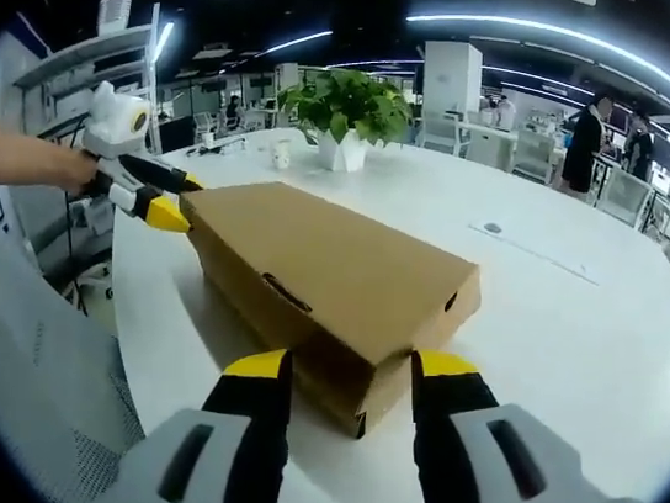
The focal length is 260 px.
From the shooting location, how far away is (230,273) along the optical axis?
6.73 inches

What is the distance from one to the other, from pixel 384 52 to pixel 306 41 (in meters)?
1.871

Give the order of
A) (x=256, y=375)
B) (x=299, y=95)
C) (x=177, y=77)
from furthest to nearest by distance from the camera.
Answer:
(x=177, y=77) > (x=299, y=95) > (x=256, y=375)

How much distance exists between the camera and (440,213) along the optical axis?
0.490 metres

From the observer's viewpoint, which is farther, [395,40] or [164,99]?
[164,99]

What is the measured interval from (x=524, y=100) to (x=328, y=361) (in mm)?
7054

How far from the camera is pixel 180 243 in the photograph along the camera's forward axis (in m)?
0.405

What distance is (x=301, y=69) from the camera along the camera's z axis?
5510 mm

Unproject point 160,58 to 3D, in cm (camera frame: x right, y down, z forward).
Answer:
(-415.3, -436.8, 370.4)

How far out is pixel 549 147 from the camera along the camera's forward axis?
1939 mm

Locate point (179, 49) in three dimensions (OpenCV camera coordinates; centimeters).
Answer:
(-356.1, -438.1, 364.3)

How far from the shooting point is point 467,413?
0.188 feet

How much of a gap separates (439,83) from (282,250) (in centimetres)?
581.9

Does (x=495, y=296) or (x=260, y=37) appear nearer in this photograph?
(x=495, y=296)

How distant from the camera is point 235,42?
417.2cm

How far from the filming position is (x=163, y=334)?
24.0 cm

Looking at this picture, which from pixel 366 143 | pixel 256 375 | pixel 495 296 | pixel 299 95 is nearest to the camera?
pixel 256 375

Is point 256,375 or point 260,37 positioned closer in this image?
point 256,375

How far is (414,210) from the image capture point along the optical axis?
0.504m

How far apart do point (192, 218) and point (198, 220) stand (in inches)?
0.74

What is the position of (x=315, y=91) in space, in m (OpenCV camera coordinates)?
(-0.050, -0.381, 0.536)

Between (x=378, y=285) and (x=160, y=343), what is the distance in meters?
0.253

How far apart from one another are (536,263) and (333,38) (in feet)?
20.432
